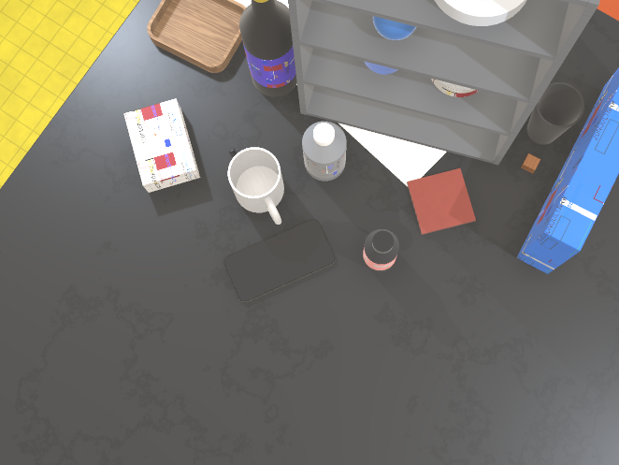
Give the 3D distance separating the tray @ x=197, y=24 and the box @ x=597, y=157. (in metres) About 0.66 metres.
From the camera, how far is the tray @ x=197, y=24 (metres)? About 1.47 metres.
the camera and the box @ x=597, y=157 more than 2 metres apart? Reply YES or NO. NO.
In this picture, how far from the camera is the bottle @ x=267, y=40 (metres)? About 1.25 metres.
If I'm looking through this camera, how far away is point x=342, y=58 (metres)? About 1.30 metres.
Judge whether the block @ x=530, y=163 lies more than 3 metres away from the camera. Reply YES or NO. NO.
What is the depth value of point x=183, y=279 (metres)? About 1.39 metres.
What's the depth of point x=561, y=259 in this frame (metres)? About 1.27 metres.
